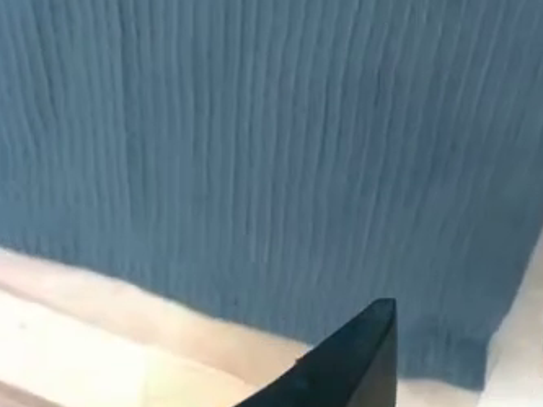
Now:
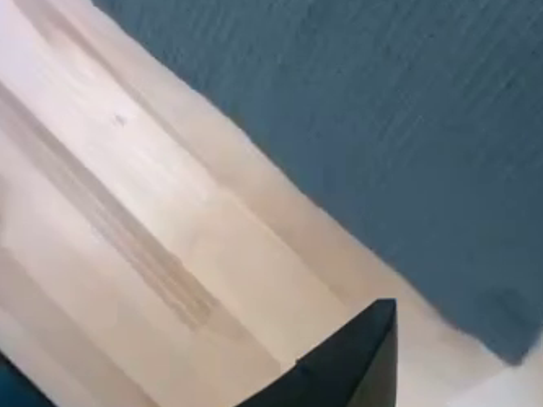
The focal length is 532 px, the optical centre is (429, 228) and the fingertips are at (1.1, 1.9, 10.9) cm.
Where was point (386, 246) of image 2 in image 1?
[312, 328]
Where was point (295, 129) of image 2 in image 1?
[176, 260]
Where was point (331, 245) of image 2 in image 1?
[265, 355]
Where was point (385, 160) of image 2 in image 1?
[264, 250]
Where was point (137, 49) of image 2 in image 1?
[8, 254]
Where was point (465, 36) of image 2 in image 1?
[265, 103]
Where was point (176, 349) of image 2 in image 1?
out of view
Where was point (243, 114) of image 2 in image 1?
[126, 268]
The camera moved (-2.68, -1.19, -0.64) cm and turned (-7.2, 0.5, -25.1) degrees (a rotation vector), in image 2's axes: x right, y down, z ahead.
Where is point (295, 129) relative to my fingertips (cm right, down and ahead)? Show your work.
Same point in image 1: (176, 260)
Lens distortion: small
Corrected for the turn = (176, 260) rotated by (7.2, -0.5, 25.1) degrees = (192, 82)
Parallax in x = 192 - 295 = -103 px
Pixels from centre = 192 - 429 = -237 px
Depth = (focal length · move right - pixels from centre · move ahead) / parallax = (532 · (-2.68) - (-237) · (-0.64)) / (-103) = (-1425.76 - 151.68) / (-103) = -1577.44 / (-103) = 15.3 cm
Right of the camera = (x - centre x) · depth / focal length = (295 - 429) · 15.3 / 532 = -3.9 cm
Down from the camera = (y - centre y) · depth / focal length = (129 - 228) · 15.3 / 532 = -2.8 cm
From the fingertips = (right, down, depth) - fingertips = (-3.9, -2.8, 15.3) - (1.1, 1.9, 10.9) = (-5.0, -4.7, 4.4) cm
Between the fingers? no
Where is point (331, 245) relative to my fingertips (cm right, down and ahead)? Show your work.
Same point in image 1: (265, 355)
Lens distortion: small
Corrected for the turn = (265, 355) rotated by (7.2, -0.5, 25.1) degrees = (238, 207)
Parallax in x = 238 - 331 = -93 px
Pixels from centre = 238 - 429 = -191 px
Depth = (focal length · move right - pixels from centre · move ahead) / parallax = (532 · (-2.68) - (-191) · (-0.64)) / (-93) = (-1425.76 - 122.24) / (-93) = -1548 / (-93) = 16.6 cm
Right of the camera = (x - centre x) · depth / focal length = (331 - 429) · 16.6 / 532 = -3.1 cm
Down from the camera = (y - centre y) · depth / focal length = (245 - 228) · 16.6 / 532 = 0.5 cm
From the fingertips = (right, down, depth) - fingertips = (-3.1, 0.5, 16.6) - (1.1, 1.9, 10.9) = (-4.2, -1.4, 5.7) cm
Between the fingers? no
